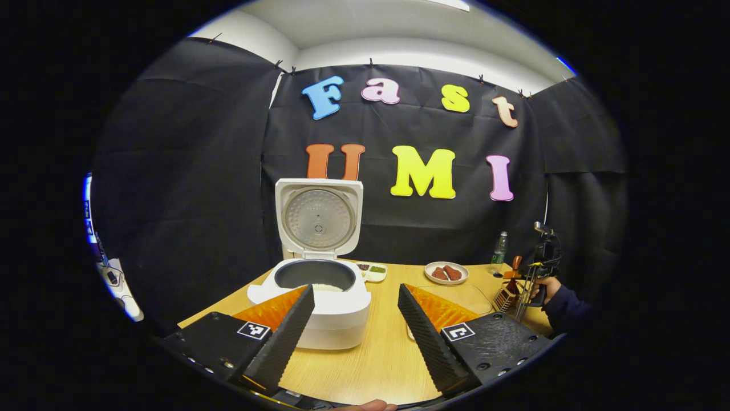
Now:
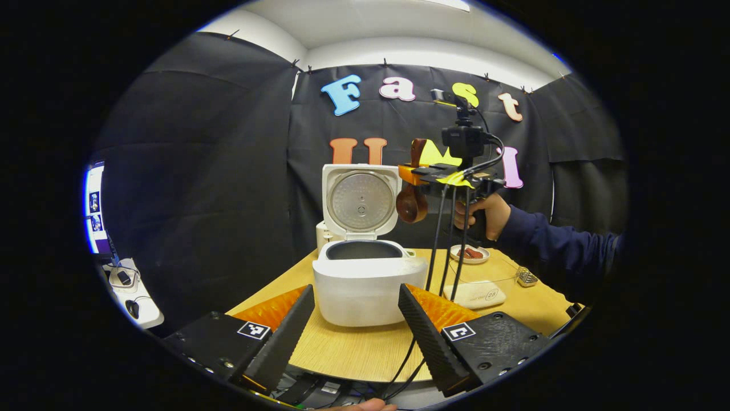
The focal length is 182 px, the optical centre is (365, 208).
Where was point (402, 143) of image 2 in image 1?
[381, 150]
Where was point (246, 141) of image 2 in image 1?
[221, 147]
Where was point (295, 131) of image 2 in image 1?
[272, 135]
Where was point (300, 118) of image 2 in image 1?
[278, 122]
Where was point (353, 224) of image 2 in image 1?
[311, 243]
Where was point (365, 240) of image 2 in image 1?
[322, 259]
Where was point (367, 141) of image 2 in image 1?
[344, 148]
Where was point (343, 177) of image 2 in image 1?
[297, 193]
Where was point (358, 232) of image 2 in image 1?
[316, 250]
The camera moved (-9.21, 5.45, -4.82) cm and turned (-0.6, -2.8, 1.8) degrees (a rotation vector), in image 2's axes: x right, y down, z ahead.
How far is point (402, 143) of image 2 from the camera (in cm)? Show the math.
Match in image 1: (381, 150)
Lens distortion: too large to triangulate
Depth ≈ 95.0 cm
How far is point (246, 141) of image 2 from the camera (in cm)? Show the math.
Match in image 1: (221, 147)
Lens distortion: too large to triangulate
Depth ≈ 73.9 cm
